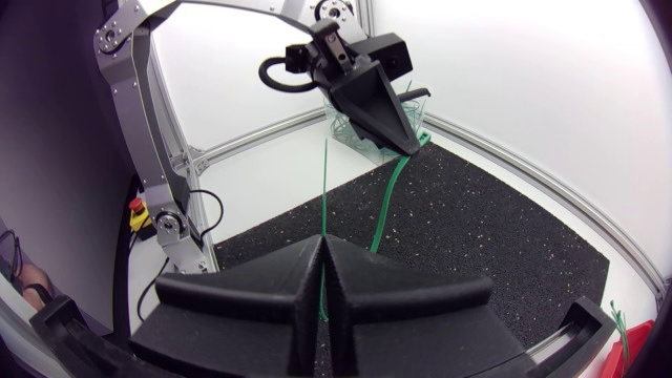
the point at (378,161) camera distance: 22.2 inches
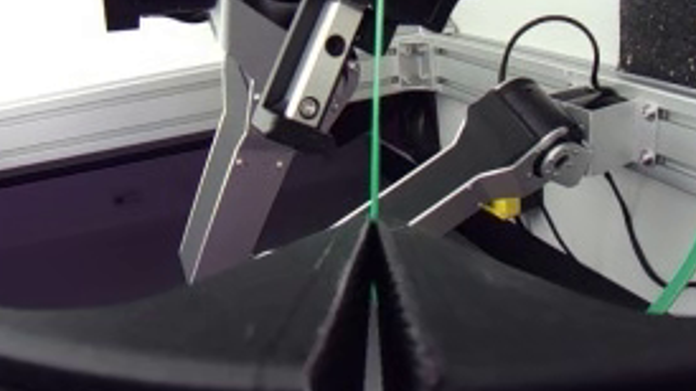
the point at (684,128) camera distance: 15.7 inches
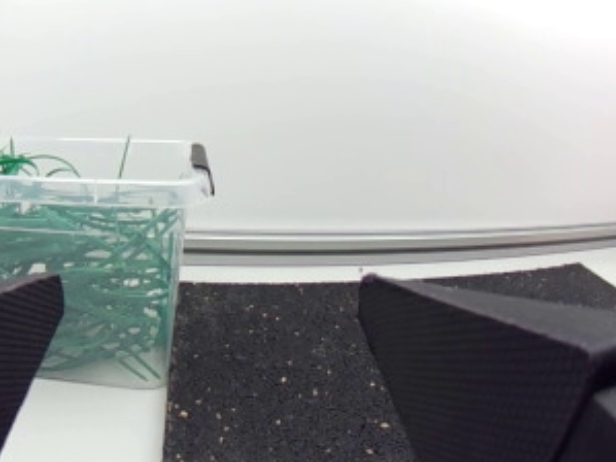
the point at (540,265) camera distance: 27.6 inches
